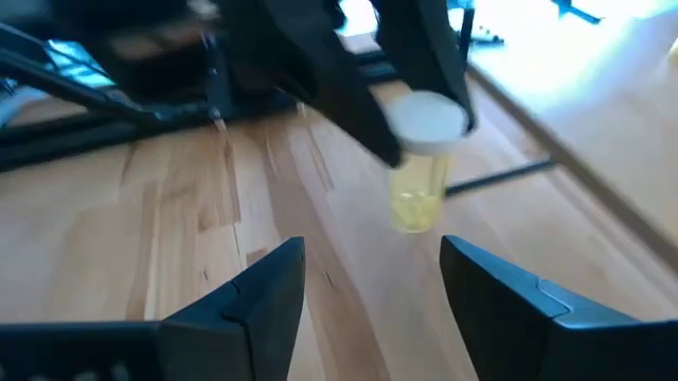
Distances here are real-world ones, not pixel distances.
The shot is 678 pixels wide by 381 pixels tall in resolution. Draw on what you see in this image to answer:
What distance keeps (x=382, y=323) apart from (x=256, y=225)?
0.497ft

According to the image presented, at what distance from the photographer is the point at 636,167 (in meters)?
0.160

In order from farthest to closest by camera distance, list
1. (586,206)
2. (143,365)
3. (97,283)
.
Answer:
(586,206) > (97,283) > (143,365)

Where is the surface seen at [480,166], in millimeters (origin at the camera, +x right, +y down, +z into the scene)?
(146, -26, 370)

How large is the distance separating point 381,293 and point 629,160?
187mm

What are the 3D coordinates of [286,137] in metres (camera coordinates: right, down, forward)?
(-0.073, -0.066, 0.425)

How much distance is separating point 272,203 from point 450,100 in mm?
252

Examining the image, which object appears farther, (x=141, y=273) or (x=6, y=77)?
(x=6, y=77)

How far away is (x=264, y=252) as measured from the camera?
0.315 m

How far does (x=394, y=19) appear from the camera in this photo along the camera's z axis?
0.141m

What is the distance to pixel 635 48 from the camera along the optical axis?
231 millimetres

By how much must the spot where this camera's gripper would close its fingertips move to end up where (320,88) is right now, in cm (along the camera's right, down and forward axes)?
(-1.9, -5.5, 1.2)

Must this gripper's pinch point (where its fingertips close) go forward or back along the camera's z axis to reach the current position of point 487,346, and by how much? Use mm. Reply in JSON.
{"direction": "back", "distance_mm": 30}

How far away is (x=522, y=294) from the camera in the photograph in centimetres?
6.7

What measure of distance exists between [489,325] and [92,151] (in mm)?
505

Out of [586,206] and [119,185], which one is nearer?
[586,206]

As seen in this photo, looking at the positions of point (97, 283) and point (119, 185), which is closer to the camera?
point (97, 283)

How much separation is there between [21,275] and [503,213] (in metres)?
0.454

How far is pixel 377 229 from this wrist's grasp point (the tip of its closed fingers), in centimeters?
21.6

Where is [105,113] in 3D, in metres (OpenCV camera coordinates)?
(-0.284, -0.091, 0.402)

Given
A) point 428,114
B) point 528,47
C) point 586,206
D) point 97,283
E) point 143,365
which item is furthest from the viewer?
point 586,206

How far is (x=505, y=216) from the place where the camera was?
0.323 meters

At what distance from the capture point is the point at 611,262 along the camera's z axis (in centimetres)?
28.4

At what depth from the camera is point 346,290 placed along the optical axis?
0.931 ft

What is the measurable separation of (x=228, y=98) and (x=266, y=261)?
1.350 ft

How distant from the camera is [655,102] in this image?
192mm

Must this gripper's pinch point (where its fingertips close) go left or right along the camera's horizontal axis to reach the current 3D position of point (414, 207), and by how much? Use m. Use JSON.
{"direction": "right", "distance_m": 0.020}
